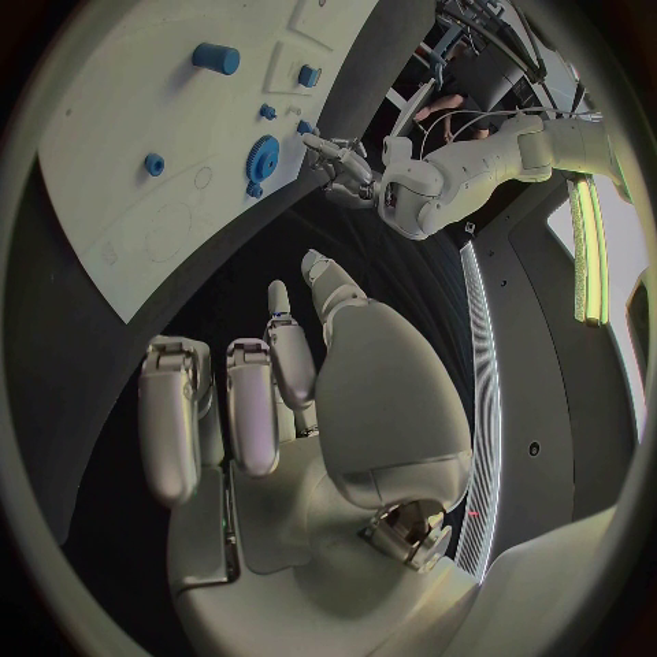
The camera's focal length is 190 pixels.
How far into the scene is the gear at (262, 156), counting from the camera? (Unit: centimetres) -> approximately 20.6 cm
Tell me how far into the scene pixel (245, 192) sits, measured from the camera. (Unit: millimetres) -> approximately 248 mm
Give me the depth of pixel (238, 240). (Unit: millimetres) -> approximately 337 mm
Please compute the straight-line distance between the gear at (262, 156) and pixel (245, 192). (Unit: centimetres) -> approximately 5.9 cm
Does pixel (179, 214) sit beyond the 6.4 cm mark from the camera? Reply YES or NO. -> YES
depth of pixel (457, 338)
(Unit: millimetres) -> approximately 1249 mm
